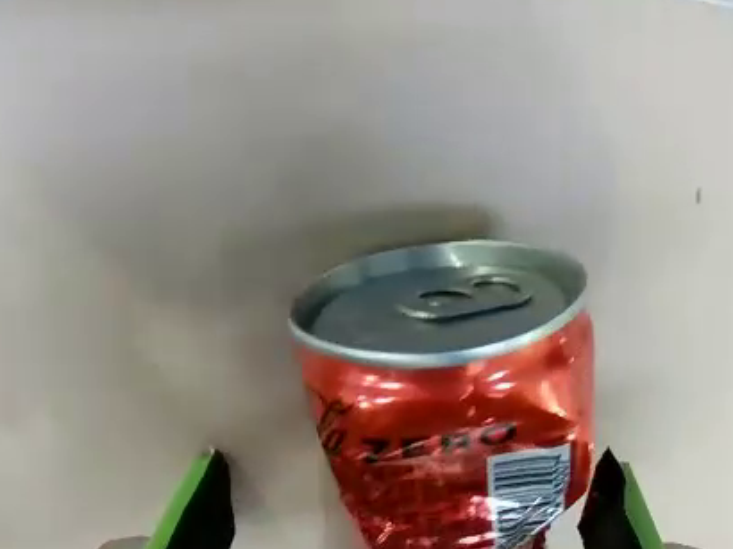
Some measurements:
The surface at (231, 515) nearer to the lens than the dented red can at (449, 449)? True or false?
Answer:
False.
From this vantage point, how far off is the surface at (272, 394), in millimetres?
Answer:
145
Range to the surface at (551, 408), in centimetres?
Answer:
10.7
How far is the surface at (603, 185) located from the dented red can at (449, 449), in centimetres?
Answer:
9.3
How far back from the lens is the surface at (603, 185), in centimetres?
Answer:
16.4
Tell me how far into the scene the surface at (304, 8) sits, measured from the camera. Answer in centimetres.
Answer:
13.1
